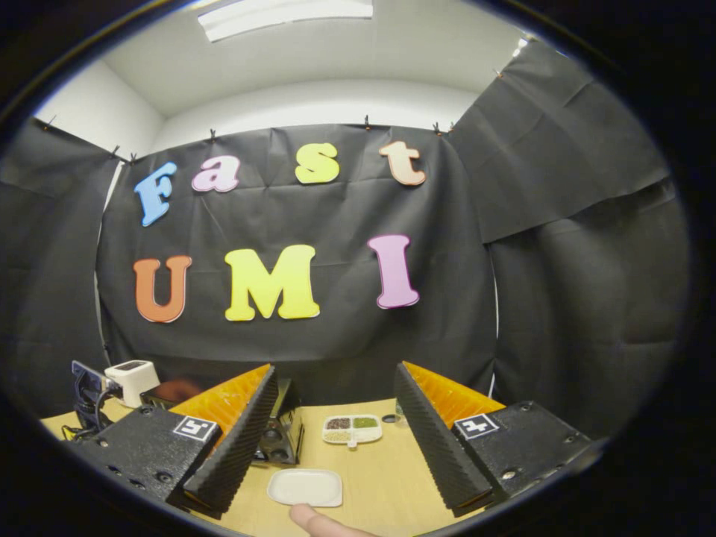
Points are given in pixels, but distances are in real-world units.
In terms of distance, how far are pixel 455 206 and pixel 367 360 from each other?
2.821ft

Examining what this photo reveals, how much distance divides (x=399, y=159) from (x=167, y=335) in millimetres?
1421

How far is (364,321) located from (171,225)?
3.283ft

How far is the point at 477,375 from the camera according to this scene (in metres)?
0.859

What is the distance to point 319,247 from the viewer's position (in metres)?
0.944

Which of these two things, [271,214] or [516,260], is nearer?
[516,260]

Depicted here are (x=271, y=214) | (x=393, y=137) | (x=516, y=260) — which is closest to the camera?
(x=516, y=260)

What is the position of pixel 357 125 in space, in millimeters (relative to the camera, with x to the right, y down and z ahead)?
(25, -905, 1120)

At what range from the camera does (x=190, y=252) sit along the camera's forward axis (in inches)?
33.04

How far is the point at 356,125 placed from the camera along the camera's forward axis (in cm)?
111.7

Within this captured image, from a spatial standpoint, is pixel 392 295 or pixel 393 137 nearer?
pixel 392 295

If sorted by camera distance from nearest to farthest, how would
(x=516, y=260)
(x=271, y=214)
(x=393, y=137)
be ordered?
1. (x=516, y=260)
2. (x=271, y=214)
3. (x=393, y=137)

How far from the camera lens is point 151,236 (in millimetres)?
820

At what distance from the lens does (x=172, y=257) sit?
0.818m

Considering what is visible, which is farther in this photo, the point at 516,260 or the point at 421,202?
the point at 421,202

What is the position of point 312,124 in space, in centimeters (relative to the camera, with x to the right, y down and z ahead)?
(-22.4, -90.0, 108.0)

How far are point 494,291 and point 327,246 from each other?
30.03 inches

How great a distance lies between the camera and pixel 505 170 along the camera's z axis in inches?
30.70

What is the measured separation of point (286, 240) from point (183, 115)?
1678 mm

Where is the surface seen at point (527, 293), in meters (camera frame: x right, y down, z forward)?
(0.643, 0.099, 0.729)

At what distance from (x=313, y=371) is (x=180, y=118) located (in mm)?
2169

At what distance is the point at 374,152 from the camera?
1.083 metres

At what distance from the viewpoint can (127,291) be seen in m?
0.737
